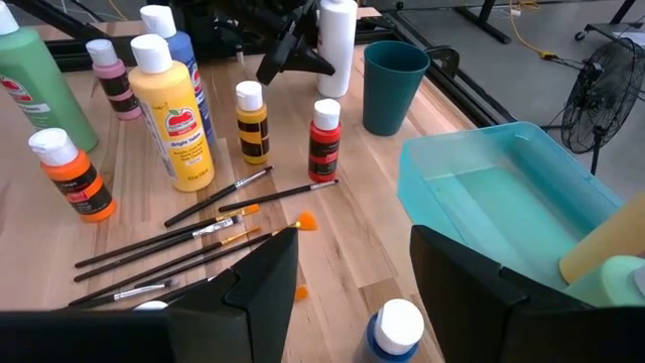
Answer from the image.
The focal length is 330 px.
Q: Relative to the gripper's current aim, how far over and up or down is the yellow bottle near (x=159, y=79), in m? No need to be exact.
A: 0.15m to the left and 0.04m up.
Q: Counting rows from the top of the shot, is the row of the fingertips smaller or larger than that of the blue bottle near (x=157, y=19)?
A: Larger.
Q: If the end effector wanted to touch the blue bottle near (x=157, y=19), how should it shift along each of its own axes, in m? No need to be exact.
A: 0.17m to the left, 0.09m up and 0.24m forward.
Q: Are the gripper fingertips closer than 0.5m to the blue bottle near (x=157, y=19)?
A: Yes.
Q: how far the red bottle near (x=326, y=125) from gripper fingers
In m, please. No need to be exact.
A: 0.24m.
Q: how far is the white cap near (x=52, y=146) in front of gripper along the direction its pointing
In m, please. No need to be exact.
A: 0.17m.
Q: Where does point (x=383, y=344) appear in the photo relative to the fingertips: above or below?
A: Below.
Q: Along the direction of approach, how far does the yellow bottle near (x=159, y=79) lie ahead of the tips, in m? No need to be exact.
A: 0.19m.
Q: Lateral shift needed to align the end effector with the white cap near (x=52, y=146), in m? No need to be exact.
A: 0.24m to the left.
